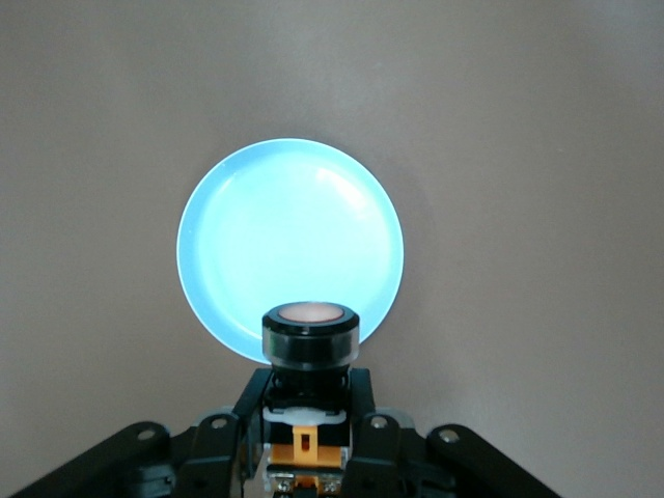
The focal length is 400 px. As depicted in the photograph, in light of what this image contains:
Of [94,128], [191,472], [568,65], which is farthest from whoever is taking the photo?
[94,128]

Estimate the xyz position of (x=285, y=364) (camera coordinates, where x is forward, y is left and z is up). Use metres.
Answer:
(0.134, 0.016, -0.037)

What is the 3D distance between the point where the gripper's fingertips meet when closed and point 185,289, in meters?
0.206

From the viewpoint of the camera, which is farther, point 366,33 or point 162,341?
point 162,341

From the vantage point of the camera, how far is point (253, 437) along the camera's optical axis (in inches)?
5.01

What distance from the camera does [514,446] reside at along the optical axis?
34.7 centimetres

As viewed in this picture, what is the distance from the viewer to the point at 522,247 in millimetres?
336

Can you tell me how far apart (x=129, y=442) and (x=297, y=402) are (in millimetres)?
50

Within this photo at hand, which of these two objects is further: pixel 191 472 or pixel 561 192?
pixel 561 192

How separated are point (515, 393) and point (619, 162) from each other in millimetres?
212

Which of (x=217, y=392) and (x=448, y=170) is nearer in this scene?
(x=448, y=170)

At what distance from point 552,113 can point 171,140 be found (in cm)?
32.2

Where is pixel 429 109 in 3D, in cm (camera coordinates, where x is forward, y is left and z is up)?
(33.4, -7.8, 12.0)

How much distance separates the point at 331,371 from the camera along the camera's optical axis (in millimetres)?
135

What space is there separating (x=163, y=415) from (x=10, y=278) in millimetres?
186

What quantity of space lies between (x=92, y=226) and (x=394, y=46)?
0.999 feet

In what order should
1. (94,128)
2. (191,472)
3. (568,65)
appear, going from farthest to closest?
(94,128), (568,65), (191,472)

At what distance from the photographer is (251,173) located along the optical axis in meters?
0.341

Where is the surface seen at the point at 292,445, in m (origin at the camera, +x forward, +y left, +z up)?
(0.137, 0.015, -0.066)

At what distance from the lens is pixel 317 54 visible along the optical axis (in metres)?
0.336

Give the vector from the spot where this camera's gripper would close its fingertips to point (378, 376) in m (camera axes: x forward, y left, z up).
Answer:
(0.186, -0.048, -0.045)

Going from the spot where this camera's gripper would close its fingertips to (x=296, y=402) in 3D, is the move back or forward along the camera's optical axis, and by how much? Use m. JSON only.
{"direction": "back", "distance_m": 0.032}

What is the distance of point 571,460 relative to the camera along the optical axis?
0.345 m

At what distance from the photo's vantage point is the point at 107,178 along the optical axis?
0.352 meters

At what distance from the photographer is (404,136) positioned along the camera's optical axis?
336 mm

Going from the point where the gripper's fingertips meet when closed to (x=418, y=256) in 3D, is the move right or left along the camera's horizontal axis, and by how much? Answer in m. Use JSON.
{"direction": "right", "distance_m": 0.081}

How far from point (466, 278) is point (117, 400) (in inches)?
13.01
